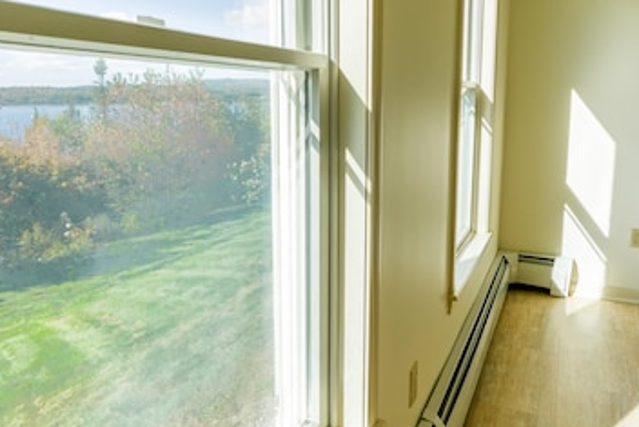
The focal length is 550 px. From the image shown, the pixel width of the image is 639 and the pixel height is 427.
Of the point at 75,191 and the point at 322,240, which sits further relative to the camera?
the point at 322,240

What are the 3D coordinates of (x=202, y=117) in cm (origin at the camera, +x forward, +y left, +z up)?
(82, 18, 15)

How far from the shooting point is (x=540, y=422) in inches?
87.6

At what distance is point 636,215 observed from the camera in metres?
3.41

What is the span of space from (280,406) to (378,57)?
2.45 ft

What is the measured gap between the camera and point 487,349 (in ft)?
8.85

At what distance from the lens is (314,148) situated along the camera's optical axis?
1.10 meters

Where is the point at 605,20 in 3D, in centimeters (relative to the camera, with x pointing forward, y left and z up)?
(328, -173, 117)

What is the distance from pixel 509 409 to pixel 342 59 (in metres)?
1.80

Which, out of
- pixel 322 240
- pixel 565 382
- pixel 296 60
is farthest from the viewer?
pixel 565 382

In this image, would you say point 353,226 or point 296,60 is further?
point 353,226

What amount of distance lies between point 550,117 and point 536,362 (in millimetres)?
1633

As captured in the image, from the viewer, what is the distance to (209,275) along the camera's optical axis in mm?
878

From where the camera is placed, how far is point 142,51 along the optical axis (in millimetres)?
651

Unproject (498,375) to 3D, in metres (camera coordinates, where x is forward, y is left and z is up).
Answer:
(2.57, -0.82, -0.73)

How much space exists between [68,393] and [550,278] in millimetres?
3455

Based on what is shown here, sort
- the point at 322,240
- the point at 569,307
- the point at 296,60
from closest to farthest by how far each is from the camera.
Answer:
the point at 296,60 < the point at 322,240 < the point at 569,307

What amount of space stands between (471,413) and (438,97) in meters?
1.32

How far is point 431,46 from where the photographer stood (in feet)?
5.16

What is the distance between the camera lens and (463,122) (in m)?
2.78

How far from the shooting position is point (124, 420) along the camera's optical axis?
2.39ft

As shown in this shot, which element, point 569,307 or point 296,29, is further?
point 569,307

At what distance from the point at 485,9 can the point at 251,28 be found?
2.42 metres
